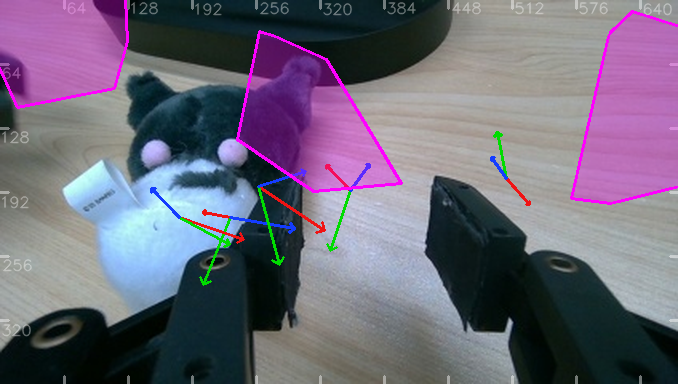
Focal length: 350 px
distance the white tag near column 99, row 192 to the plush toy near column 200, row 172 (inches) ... 1.2
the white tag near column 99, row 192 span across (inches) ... 0.6
